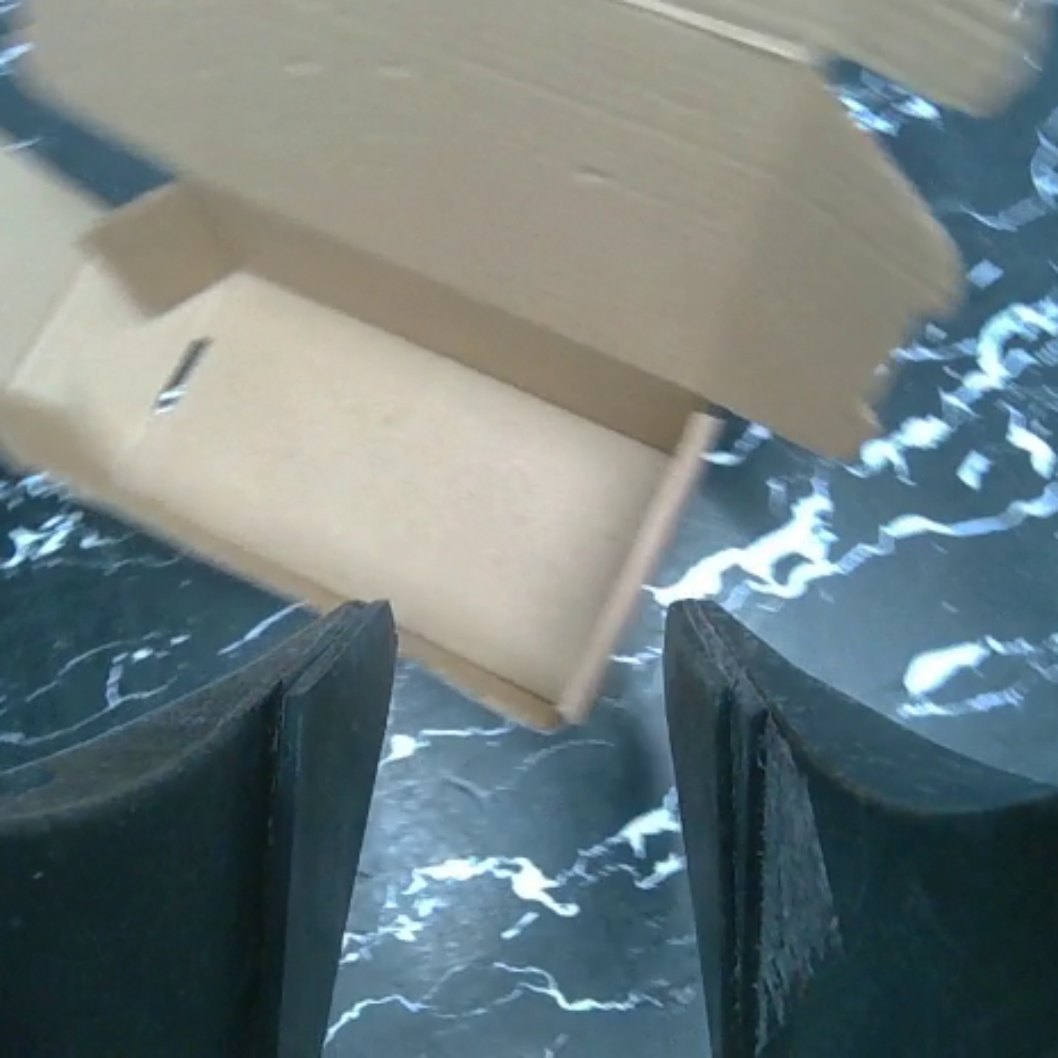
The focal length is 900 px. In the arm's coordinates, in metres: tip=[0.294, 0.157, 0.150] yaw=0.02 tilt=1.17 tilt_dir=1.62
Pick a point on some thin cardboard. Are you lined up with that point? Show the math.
Thin cardboard: at (494, 217)
Going straight down, the gripper lands at: (568, 695)
Error right in the picture ≈ -0.013 m
Error up in the picture ≈ 0.113 m
Picture right, in the arm's axes = (cos(yaw), sin(yaw)) = (cos(0.02), sin(0.02)) = (1.000, 0.020)
Picture up, in the arm's axes = (-sin(yaw), cos(yaw)) = (-0.020, 1.000)
Move = error right × picture right + error up × picture up = -0.013 × (1.000, 0.020) + 0.113 × (-0.020, 1.000) = (-0.015, 0.113) m
New position = tip + move = (0.294, 0.157) + (-0.015, 0.113) = (0.279, 0.270) m
Distance to move = √((-0.015)² + 0.113²) = 0.114 m
Lined up (within 0.02 m)? 0.114 ≥ 0.02, so no
